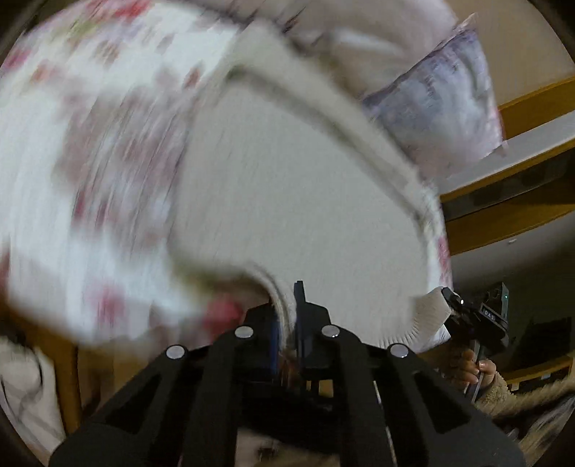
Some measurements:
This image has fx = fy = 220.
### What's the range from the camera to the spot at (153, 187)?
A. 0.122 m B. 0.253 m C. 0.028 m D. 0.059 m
A

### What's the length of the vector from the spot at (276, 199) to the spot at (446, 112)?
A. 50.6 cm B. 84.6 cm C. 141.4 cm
A

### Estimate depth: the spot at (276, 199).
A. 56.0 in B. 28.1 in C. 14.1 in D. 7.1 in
D

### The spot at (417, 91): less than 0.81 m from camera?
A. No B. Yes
B

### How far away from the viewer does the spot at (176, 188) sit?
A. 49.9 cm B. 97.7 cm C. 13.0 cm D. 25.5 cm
C

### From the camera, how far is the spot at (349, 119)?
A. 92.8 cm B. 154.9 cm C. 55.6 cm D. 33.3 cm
D

